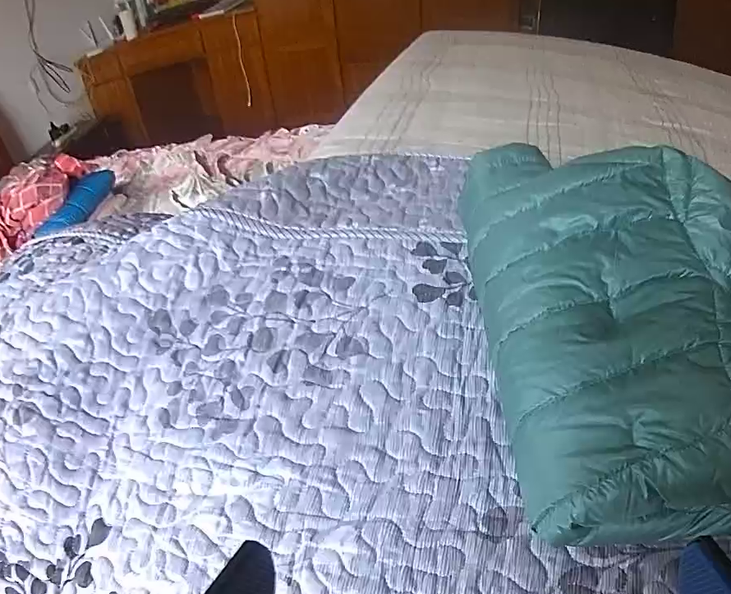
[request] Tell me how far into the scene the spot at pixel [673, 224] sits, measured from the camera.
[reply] 0.277 metres
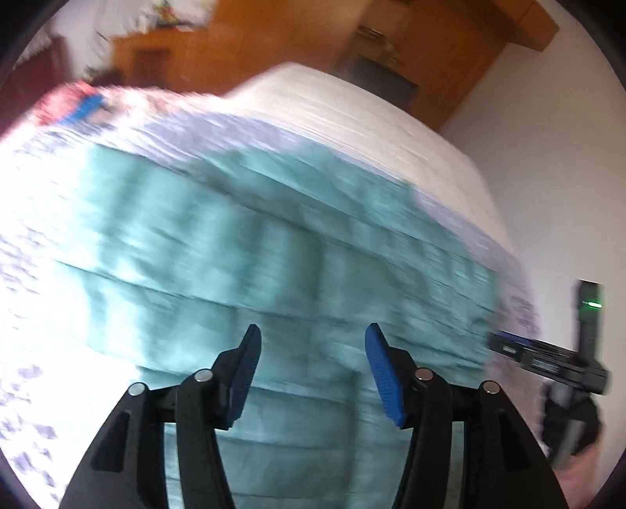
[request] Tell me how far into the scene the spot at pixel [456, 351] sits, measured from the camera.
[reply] 0.240 metres
